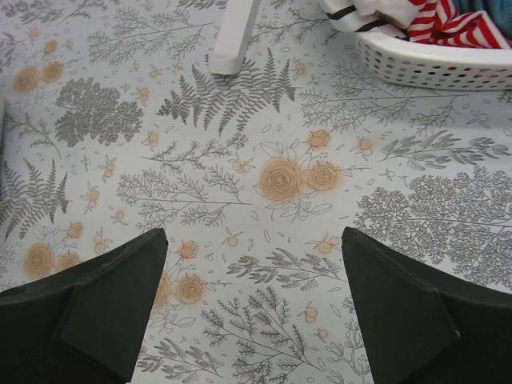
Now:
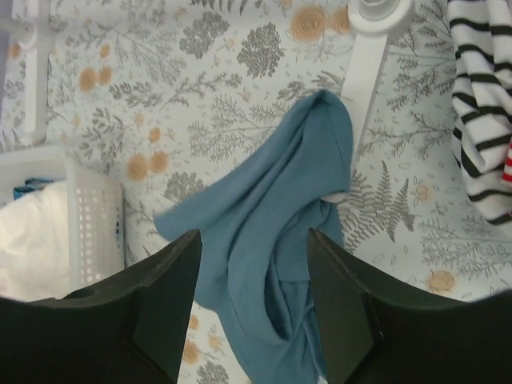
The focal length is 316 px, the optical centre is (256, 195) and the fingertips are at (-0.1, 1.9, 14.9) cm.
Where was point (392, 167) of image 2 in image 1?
[275, 52]
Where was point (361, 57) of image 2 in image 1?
out of view
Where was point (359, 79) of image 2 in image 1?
out of view
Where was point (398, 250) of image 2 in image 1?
[282, 119]
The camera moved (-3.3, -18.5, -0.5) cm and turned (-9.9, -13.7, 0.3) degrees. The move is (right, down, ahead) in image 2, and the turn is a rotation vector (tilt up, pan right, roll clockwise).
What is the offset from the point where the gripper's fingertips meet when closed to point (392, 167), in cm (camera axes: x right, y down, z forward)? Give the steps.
Match in image 1: (275, 52)
Lens distortion: small
Corrected for the turn = (275, 52) rotated by (9.9, 13.7, -0.3) degrees = (359, -30)
Shift in y = -30 − 167 = -197 px
Pixels from centre = -30 − 195 = -225 px
Depth = (focal length × move down − pixels from centre × move ahead) / shift = (316 × (-18.5) − (-225) × (-0.5)) / (-197) = (-5846 − 112.5) / (-197) = -5958.5 / (-197) = 30.2 cm
Right of the camera ≈ 13.2 cm
Down from the camera ≈ -2.7 cm
From the fingertips = (right, down, depth) − fingertips = (13.2, -2.7, 30.2) − (-0.1, 1.9, 14.9) = (13.3, -4.6, 15.3) cm
Between the fingers? no
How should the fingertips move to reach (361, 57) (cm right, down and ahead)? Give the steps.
Match in image 1: out of view, so can't triangulate
Depth ≈ 29.5 cm
Right of the camera ≈ 9.9 cm
Down from the camera ≈ -13.1 cm
From the fingertips = (right, down, depth) − fingertips = (9.9, -13.1, 29.5) − (-0.1, 1.9, 14.9) = (10.0, -15.0, 14.6) cm
Between the fingers? no
